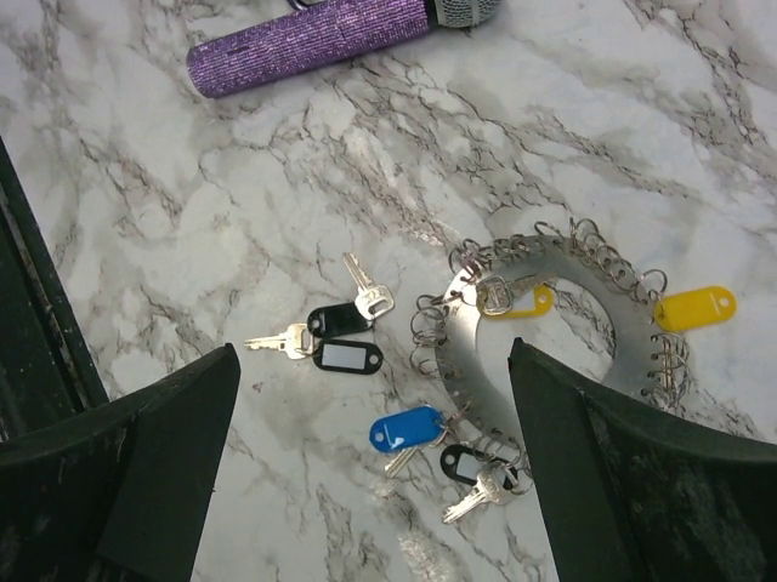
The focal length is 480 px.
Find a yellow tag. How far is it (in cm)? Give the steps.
Pixel: (688, 309)
Edge pixels: (654, 318), (734, 299)
Size in the image = sqrt((734 - 654)**2 + (318 - 299)**2) = 82 px
Actual size ~ 5.0 cm
Depth = focal length * actual size / size in the image = 480 * 5.0 / 82 = 29.3 cm
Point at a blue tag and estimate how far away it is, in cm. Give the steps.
Pixel: (414, 427)
Edge pixels: (370, 440), (443, 419)
Size in the image = sqrt((443 - 370)**2 + (440 - 419)**2) = 76 px
Actual size ~ 5.0 cm
Depth = focal length * actual size / size in the image = 480 * 5.0 / 76 = 31.6 cm
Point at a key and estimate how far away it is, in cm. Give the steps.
Pixel: (373, 302)
Edge pixels: (349, 252), (380, 314)
Size in the image = sqrt((380 - 349)**2 + (314 - 252)**2) = 69 px
Actual size ~ 5.0 cm
Depth = focal length * actual size / size in the image = 480 * 5.0 / 69 = 34.8 cm
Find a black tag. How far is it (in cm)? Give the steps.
Pixel: (335, 354)
Edge pixels: (314, 353), (381, 360)
Size in the image = sqrt((381 - 314)**2 + (360 - 353)**2) = 67 px
Actual size ~ 4.7 cm
Depth = focal length * actual size / size in the image = 480 * 4.7 / 67 = 33.7 cm
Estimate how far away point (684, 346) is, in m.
0.290
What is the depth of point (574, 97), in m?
0.332
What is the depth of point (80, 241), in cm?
38.6
